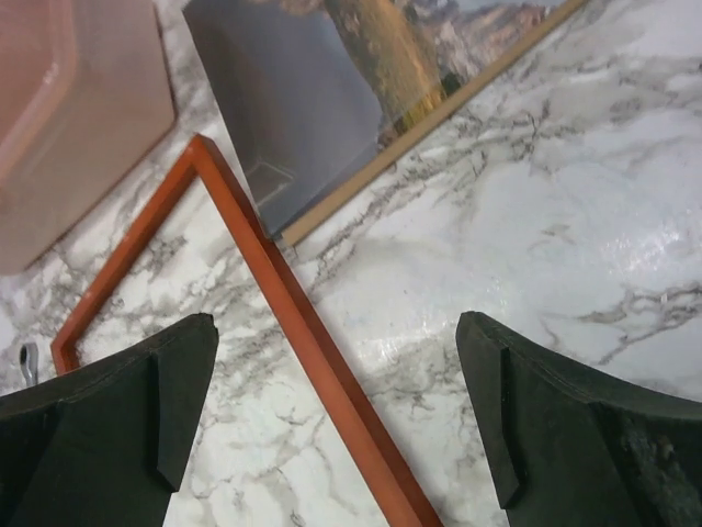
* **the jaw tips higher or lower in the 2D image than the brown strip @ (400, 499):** Higher.
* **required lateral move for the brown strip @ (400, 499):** Right.
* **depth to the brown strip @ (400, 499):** 0.251 m.
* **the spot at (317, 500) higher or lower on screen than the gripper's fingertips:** Lower.
